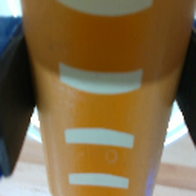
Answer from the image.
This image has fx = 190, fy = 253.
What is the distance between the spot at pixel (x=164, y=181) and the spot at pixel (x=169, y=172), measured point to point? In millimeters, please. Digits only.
15
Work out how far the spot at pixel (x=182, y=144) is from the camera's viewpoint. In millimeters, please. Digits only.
210
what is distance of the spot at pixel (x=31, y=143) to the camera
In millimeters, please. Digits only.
233
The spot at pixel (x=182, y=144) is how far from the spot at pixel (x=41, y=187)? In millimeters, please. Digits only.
189
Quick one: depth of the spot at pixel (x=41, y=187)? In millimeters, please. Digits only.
266
